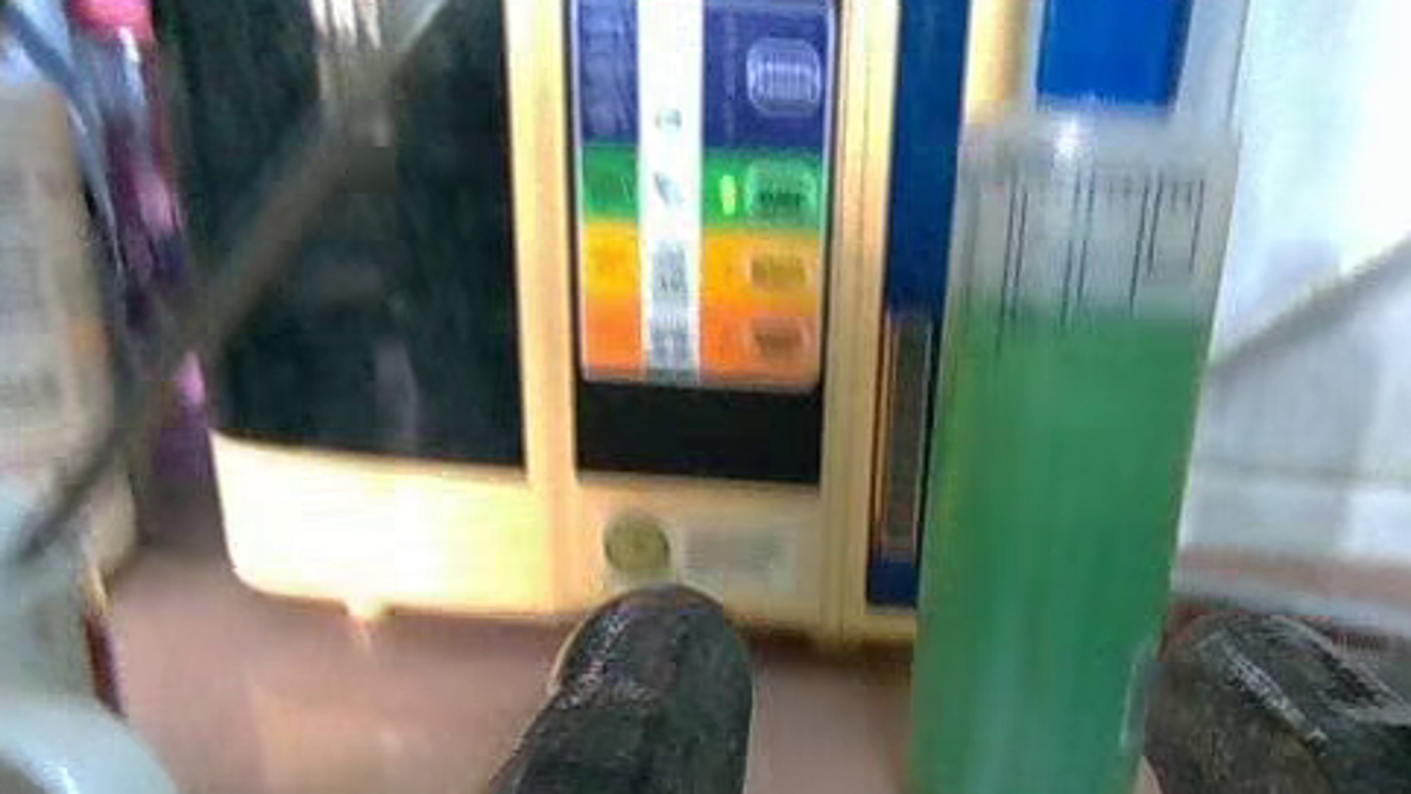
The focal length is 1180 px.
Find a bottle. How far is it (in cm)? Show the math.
Pixel: (1087, 203)
Edges: (943, 375), (1193, 406)
Span in the image = √((1193 − 943)² + (406 − 375)²) = 252 px
True span ≈ 5.3 cm
Depth = focal length × true span ÷ span in the image = 1180 × 5.3 ÷ 252 = 24.8 cm
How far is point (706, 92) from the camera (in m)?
0.295
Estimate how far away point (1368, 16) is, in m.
0.451
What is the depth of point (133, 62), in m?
0.347
